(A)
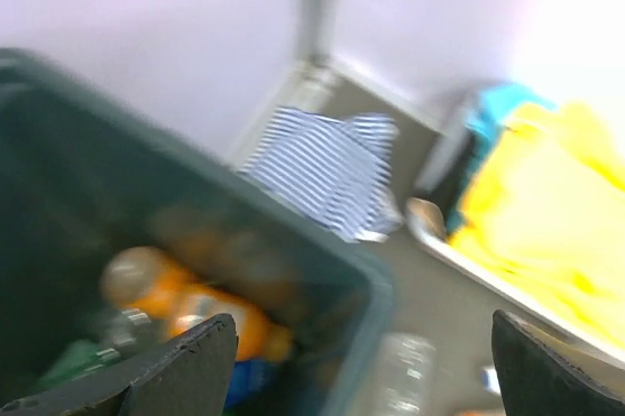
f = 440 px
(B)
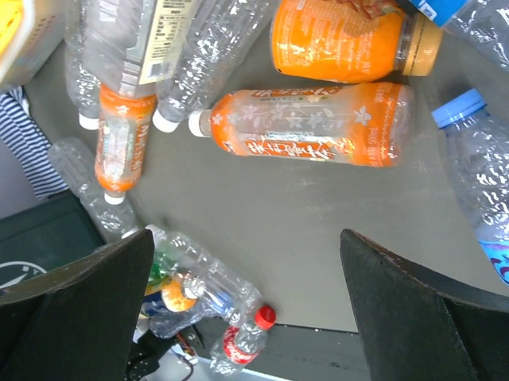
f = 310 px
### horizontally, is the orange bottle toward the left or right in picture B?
right

